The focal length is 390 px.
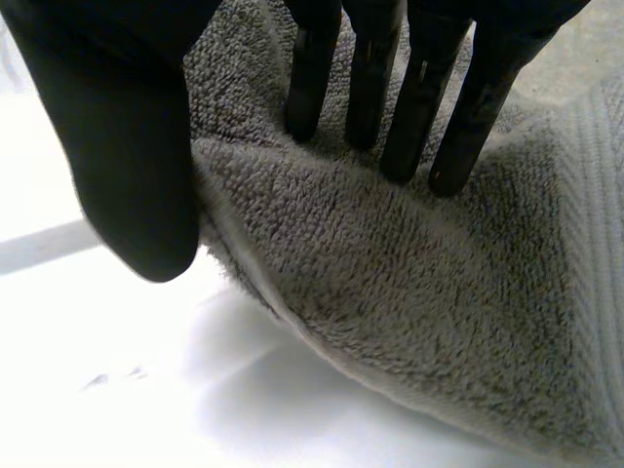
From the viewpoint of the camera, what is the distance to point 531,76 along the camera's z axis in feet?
1.967

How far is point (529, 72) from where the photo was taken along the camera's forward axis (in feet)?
1.967

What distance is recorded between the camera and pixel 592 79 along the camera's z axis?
544 mm

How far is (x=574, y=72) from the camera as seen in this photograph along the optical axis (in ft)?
1.827
